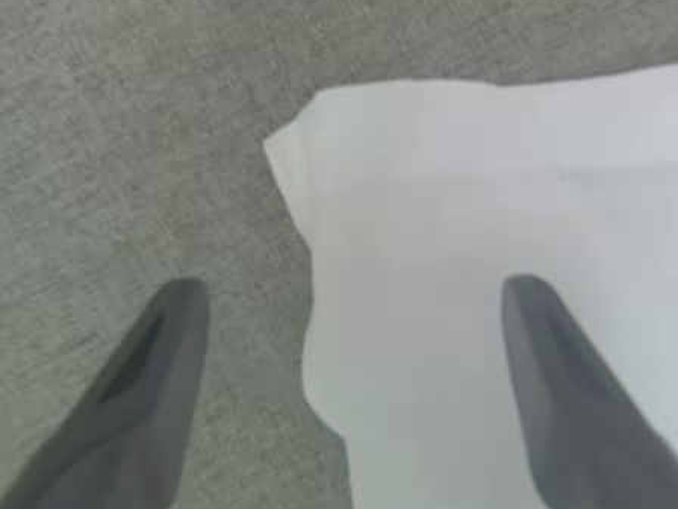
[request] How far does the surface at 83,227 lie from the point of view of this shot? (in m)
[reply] Close to 0.138 metres.
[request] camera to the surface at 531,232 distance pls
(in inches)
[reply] Somewhere near 5.1 inches.
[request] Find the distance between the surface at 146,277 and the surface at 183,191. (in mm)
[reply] Around 17 millimetres, point to point.
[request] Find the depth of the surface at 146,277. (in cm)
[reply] Approximately 13.7 centimetres.
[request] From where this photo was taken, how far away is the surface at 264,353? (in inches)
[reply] I'd say 5.4 inches.
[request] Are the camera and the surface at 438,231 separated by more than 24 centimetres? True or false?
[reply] False.
